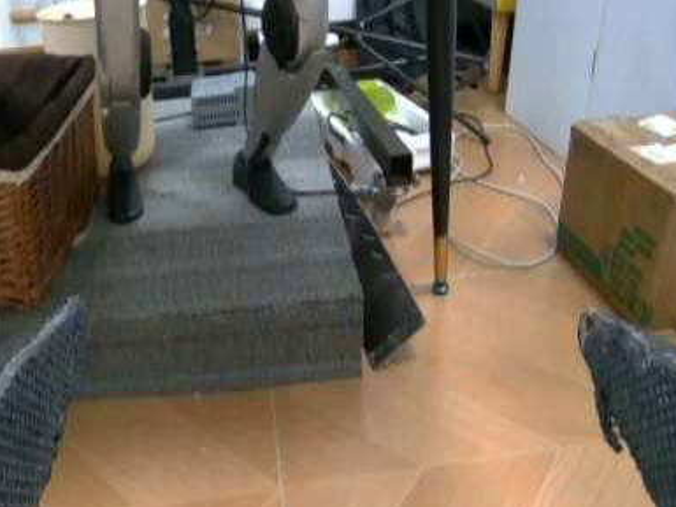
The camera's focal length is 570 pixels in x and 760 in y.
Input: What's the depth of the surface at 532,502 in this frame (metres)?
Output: The camera is 0.764 m from the surface at 532,502.
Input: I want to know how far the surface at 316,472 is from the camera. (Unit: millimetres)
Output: 799 mm or so.
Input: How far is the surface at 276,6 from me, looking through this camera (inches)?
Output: Somewhere near 37.4 in.
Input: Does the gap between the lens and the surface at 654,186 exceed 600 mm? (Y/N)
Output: Y
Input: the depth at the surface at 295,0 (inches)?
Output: That's 36.4 in.
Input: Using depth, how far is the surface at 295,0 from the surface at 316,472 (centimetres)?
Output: It comes to 55.2 cm.
